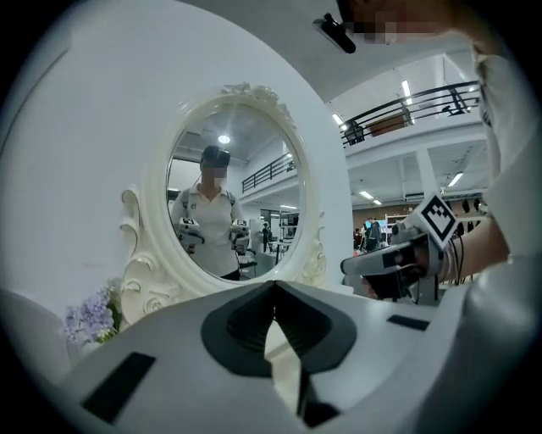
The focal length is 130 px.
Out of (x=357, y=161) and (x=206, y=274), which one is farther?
(x=357, y=161)

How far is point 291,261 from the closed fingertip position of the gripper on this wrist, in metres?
0.31

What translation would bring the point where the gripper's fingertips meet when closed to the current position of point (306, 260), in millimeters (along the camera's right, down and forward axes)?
(112, 99, 311)

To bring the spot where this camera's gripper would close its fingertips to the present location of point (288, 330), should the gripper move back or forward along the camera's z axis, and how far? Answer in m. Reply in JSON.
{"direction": "back", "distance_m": 0.026}

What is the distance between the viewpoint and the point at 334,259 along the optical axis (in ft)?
1.94

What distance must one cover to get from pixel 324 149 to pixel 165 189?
728 millimetres

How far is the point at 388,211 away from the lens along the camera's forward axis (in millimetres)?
4331

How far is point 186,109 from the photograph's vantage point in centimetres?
21.7

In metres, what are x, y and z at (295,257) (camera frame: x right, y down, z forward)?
(0.079, 0.136, 0.413)

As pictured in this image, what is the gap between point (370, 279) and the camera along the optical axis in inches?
6.39

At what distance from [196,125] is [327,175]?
0.59m

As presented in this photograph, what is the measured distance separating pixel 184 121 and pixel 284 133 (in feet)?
1.18

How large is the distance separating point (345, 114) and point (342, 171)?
4886 millimetres

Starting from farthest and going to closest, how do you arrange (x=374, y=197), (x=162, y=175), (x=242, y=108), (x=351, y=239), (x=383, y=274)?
(x=374, y=197), (x=351, y=239), (x=242, y=108), (x=162, y=175), (x=383, y=274)

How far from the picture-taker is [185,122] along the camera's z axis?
0.745 ft

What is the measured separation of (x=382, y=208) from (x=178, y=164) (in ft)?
21.57

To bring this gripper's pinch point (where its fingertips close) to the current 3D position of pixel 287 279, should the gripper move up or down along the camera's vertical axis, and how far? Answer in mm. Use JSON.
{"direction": "down", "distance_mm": 135}

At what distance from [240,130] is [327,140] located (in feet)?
1.84

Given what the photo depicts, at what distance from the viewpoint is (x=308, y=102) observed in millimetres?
595

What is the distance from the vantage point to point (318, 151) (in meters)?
0.56

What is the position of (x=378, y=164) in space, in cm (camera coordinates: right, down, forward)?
(240.8, -117.5, 227.1)

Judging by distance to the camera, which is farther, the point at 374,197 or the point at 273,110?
the point at 374,197

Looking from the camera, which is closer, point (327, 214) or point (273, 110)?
point (273, 110)

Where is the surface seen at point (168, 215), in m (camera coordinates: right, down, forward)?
(-0.220, -0.002, 0.232)

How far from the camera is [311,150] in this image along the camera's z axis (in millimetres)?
509

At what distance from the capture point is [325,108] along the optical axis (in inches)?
31.79

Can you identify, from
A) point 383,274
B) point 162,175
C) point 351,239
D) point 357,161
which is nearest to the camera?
point 383,274
